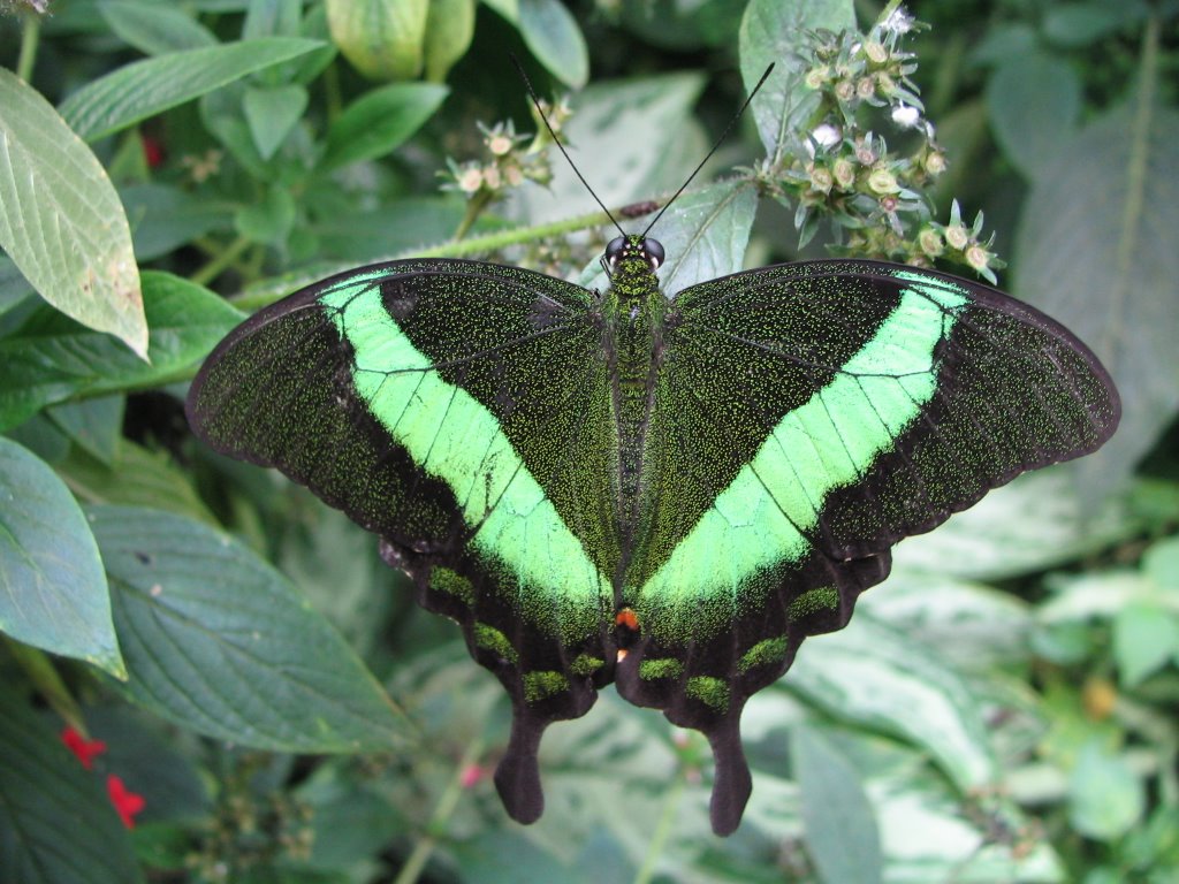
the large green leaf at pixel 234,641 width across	20 millimetres
